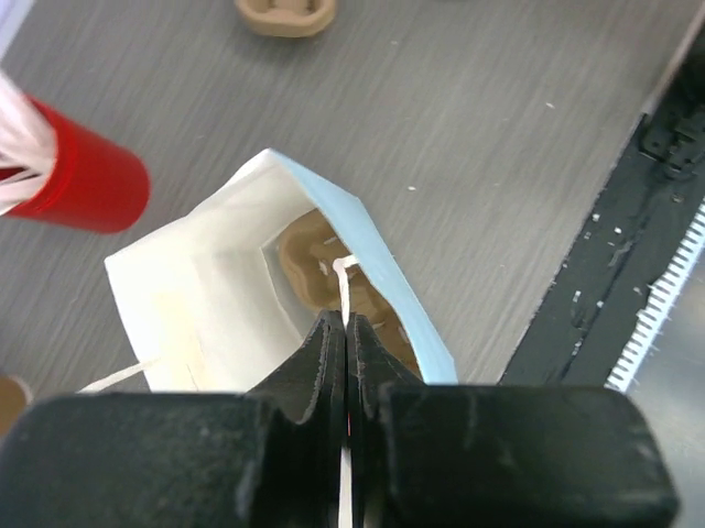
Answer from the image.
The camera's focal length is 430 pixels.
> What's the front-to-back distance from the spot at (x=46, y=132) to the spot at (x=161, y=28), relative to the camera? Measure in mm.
127 millimetres
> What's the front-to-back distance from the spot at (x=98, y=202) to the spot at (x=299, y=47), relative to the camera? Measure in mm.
81 millimetres
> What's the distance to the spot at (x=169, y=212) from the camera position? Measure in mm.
504 millimetres
